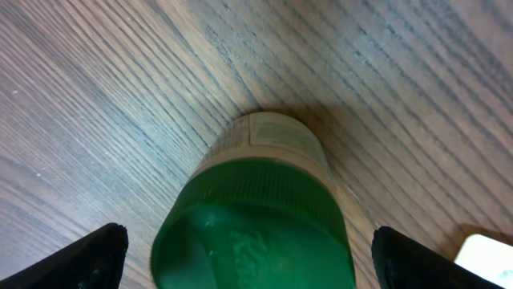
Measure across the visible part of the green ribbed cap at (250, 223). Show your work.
True span: about 5.4 cm
Opposite edges: (163, 223), (344, 223)
Span in pixels = 344 - 163 = 181 px
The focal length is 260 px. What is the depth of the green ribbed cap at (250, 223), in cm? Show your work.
Depth = focal length * true span / span in pixels = 260 * 5.4 / 181 = 7.8 cm
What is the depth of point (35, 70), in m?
0.155
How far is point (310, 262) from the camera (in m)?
0.074
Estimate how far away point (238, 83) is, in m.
0.143
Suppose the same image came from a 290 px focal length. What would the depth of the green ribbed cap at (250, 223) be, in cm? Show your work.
Depth = focal length * true span / span in pixels = 290 * 5.4 / 181 = 8.7 cm
